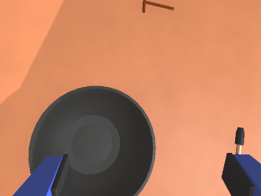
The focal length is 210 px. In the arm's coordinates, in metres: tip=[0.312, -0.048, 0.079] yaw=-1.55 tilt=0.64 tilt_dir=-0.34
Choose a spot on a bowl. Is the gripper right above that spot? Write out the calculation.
Bowl: pixel (97, 148)
Where the gripper would land if lowered straight down: (99, 139)
Gap right in the picture: about -0.002 m
Gap up in the picture: about -0.010 m
Picture right, in the arm's axes = (cos(yaw), sin(yaw)) = (cos(-1.55), sin(-1.55)) = (0.021, -1.000)
Picture up, in the arm's axes = (-sin(yaw), cos(yaw)) = (1.000, 0.021)
Move = gap right * picture right + gap up * picture up = -0.002 * (0.021, -1.000) + (-0.010) * (1.000, 0.021) = (-0.010, 0.002) m
Goal = tip + move = (0.312, -0.048) + (-0.010, 0.002) = (0.302, -0.046) m
Distance to move = sqrt((-0.010)^2 + 0.002^2) = 0.010 m
Lined up (within 0.02 m)? 0.010 < 0.02, so yes
